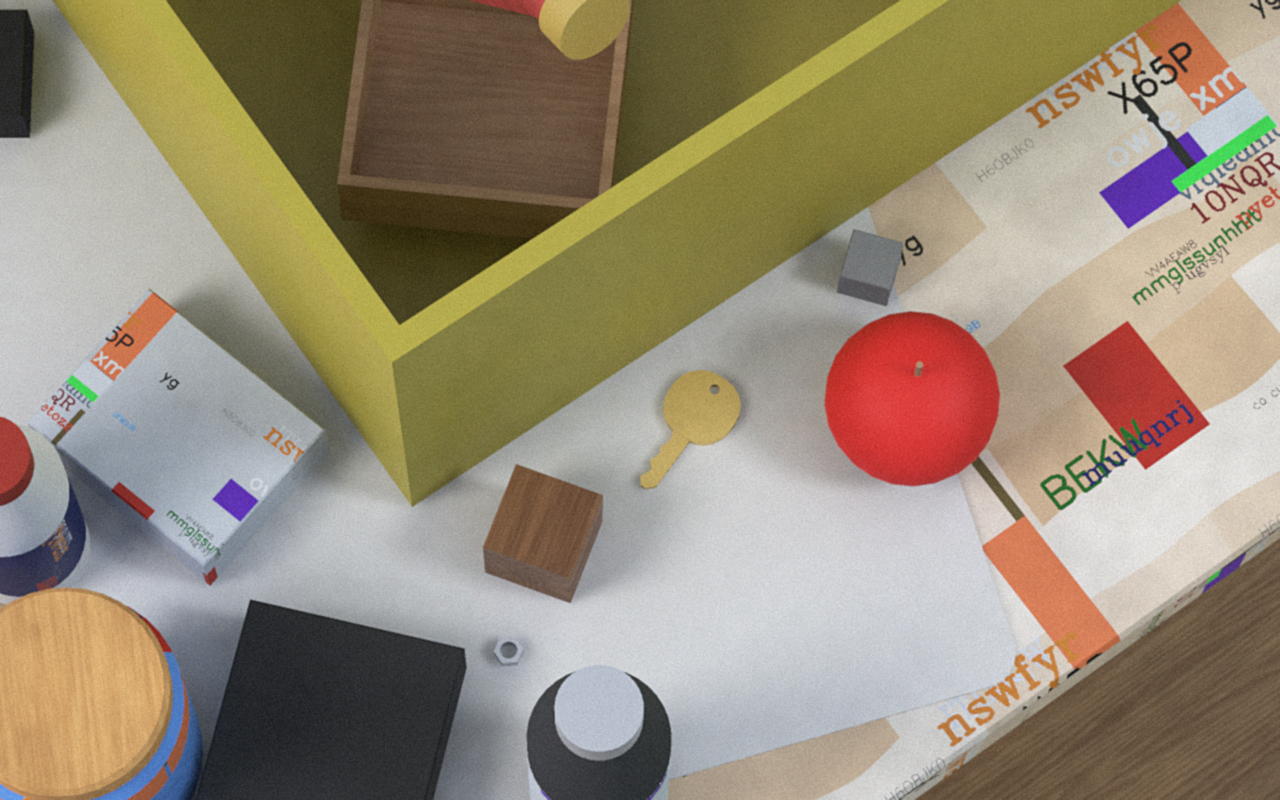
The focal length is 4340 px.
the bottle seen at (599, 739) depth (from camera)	1.46 m
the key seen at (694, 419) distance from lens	1.63 m
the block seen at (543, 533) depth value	1.59 m
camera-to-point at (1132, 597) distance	1.62 m
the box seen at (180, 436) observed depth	1.60 m
